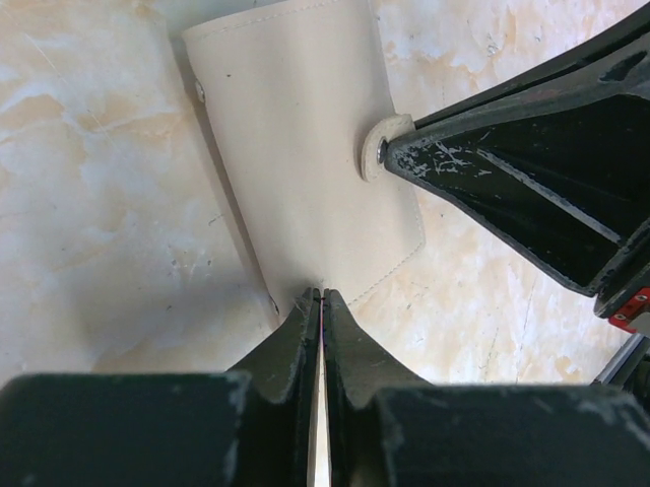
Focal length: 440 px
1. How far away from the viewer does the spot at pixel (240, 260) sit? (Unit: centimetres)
approximately 14.5 cm
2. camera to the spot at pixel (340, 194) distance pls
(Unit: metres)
approximately 0.146 m
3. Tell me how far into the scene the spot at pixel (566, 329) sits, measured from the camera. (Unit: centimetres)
approximately 32.7 cm
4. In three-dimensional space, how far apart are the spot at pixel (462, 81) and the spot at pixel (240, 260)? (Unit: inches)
approximately 5.9 in
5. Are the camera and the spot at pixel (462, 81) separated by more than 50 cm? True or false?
false
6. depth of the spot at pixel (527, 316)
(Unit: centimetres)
approximately 28.5 cm
